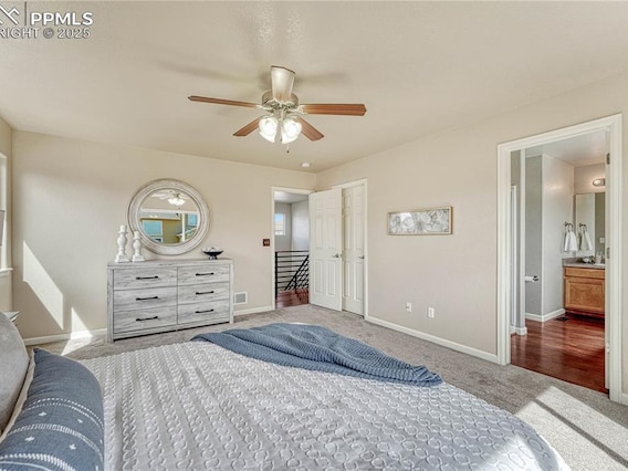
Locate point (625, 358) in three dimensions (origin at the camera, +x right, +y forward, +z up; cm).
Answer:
(238, 235, -94)

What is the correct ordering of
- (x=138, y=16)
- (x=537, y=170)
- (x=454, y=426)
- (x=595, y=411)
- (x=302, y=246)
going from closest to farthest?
1. (x=454, y=426)
2. (x=138, y=16)
3. (x=595, y=411)
4. (x=537, y=170)
5. (x=302, y=246)

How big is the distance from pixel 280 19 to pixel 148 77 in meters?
1.25

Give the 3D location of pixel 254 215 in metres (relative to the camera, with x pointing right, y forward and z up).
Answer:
(-1.01, 5.12, 0.35)

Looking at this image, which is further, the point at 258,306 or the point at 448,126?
the point at 258,306

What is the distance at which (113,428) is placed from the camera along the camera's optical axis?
3.44 feet

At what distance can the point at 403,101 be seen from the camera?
2785 mm

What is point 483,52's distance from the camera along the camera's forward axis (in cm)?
207

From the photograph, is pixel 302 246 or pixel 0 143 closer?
pixel 0 143

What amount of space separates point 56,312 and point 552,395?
5.23 metres

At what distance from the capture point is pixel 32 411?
2.82 ft

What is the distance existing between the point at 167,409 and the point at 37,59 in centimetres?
255

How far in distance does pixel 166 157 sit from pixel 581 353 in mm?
5729

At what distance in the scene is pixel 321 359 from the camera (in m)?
1.65

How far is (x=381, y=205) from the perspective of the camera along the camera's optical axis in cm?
445

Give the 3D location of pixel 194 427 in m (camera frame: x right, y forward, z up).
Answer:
(-0.42, 1.06, -0.68)

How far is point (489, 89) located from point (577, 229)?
13.9 ft

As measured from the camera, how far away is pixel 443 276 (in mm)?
3612

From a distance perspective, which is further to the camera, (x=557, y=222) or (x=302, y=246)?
(x=302, y=246)

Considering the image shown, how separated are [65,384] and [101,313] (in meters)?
3.43

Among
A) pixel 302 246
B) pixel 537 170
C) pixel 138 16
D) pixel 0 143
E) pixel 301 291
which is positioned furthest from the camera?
pixel 302 246

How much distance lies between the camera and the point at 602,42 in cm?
199

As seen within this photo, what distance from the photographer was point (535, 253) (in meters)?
4.71
